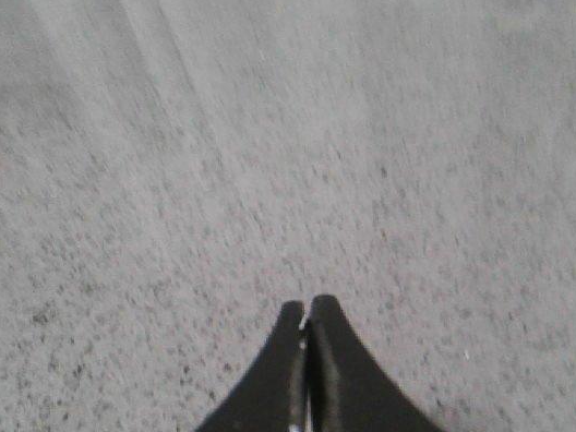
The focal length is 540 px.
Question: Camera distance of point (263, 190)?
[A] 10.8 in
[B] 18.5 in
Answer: [A]

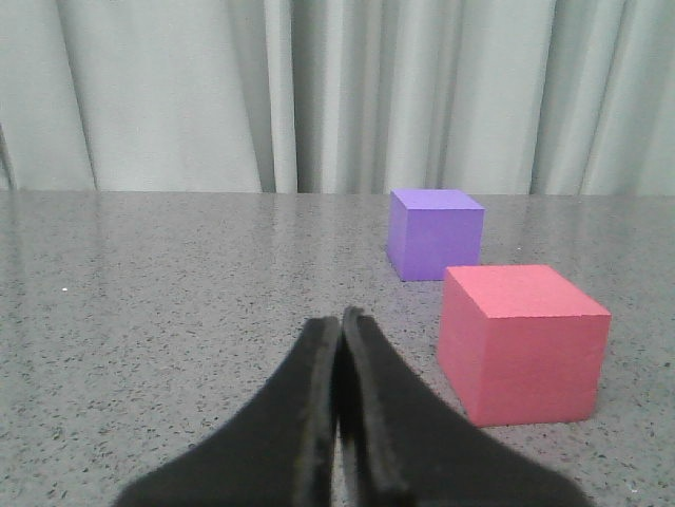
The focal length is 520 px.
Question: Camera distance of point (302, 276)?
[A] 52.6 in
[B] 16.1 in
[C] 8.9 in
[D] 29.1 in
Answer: [B]

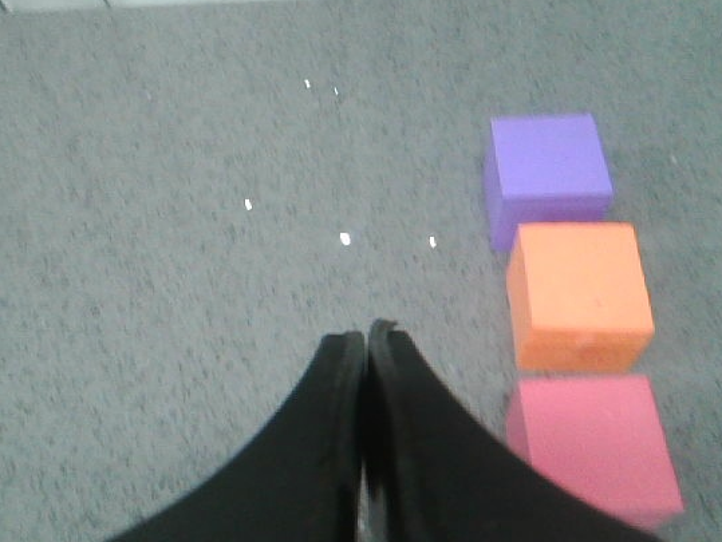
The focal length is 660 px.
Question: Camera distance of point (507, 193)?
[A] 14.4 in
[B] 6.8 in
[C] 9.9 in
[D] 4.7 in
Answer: [A]

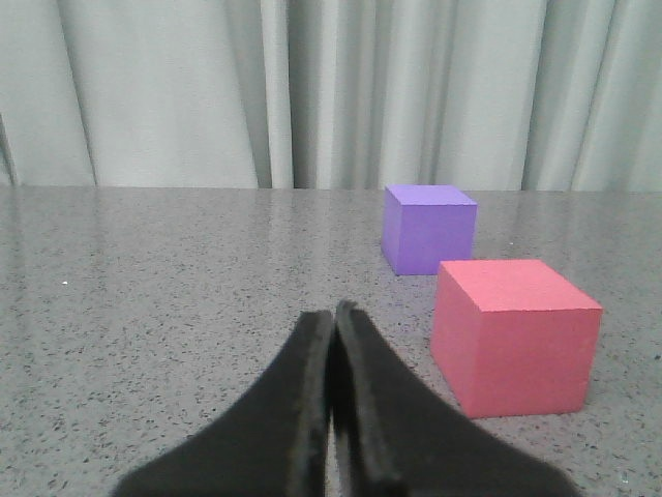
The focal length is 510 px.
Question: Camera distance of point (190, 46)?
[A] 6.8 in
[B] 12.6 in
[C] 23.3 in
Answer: [C]

